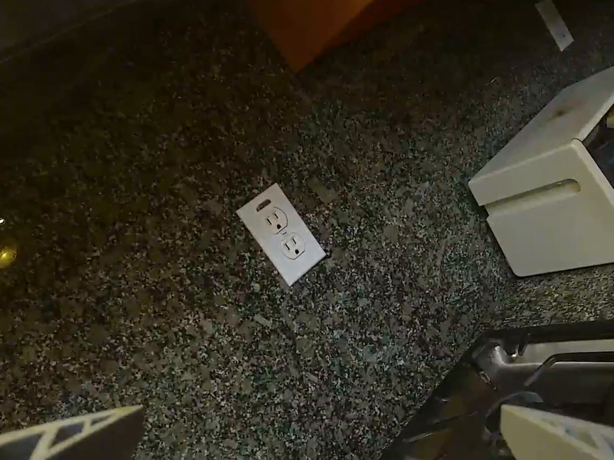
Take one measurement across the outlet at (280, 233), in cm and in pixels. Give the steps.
Actual size ≈ 11.2 cm
Endpoints: (255, 197), (307, 271)
Size in the image = sqrt((307 - 255)^2 + (271 - 197)^2) = 90 px
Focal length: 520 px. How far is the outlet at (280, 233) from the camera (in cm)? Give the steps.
Depth = focal length * actual size / size in the image = 520 * 11.2 / 90 = 64.7 cm
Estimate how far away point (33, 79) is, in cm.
51.3
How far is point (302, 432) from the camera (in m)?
0.63
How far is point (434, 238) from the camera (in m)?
0.78
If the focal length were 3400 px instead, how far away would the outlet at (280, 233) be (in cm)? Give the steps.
Depth = focal length * actual size / size in the image = 3400 * 11.2 / 90 = 423.1 cm
